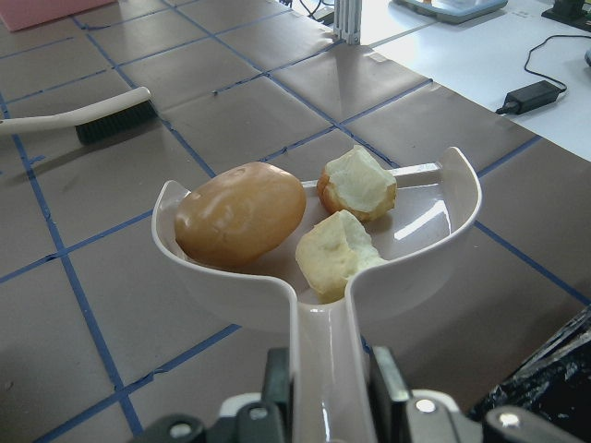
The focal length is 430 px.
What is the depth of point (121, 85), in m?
0.897
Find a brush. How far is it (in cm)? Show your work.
Pixel: (99, 120)
Opposite edges: (75, 110), (82, 143)
Apparent size = √((82 − 75)² + (143 − 110)²) = 34 px
Physical size ≈ 6.1 cm
Distance = focal length × physical size ÷ apparent size = 430 × 6.1 ÷ 34 = 77.1 cm
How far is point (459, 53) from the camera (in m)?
1.101
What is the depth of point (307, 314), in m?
0.176
